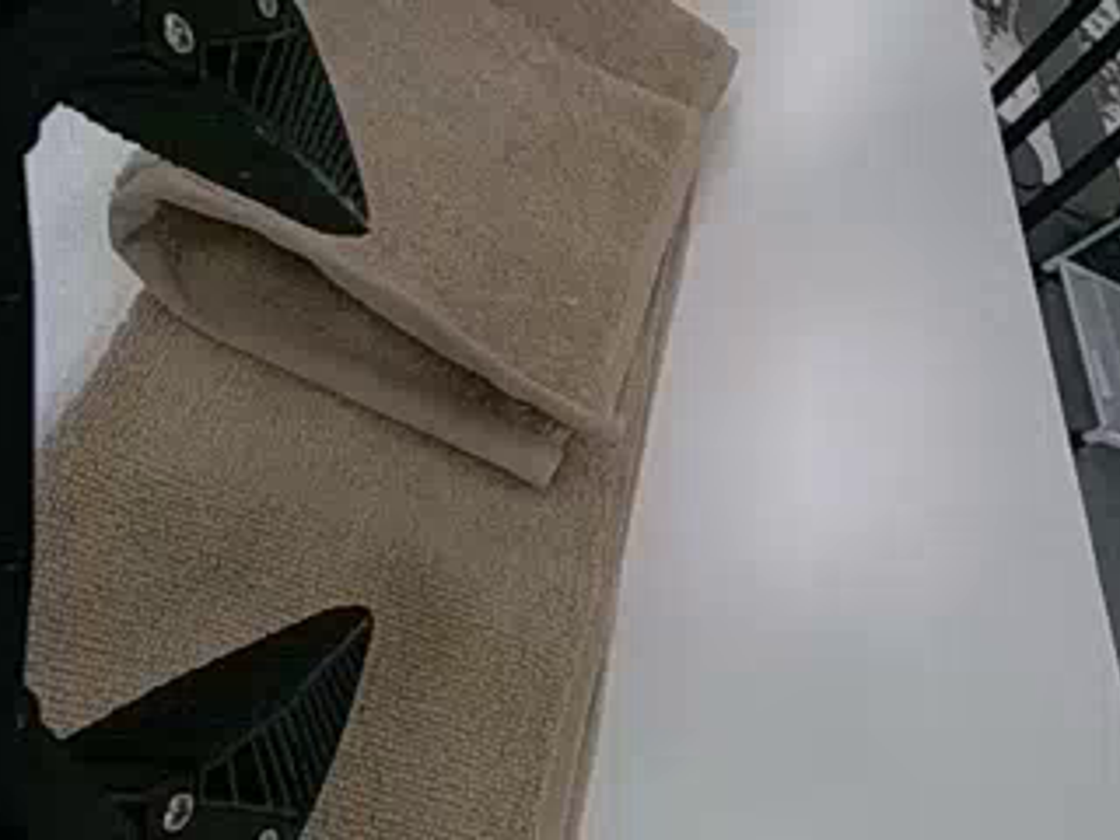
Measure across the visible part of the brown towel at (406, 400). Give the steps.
Real size ≈ 16.4 cm
Edge pixels: (116, 342), (637, 447)
Apparent size = √((637 − 116)² + (447 − 342)²) = 531 px
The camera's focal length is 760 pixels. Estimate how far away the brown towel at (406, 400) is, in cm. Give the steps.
Depth = focal length × real size ÷ apparent size = 760 × 16.4 ÷ 531 = 23.5 cm
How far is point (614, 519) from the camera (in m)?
0.263
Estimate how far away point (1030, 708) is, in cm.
31.5
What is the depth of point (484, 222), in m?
0.282
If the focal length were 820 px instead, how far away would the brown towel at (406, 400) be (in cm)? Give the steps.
Depth = focal length × real size ÷ apparent size = 820 × 16.4 ÷ 531 = 25.3 cm
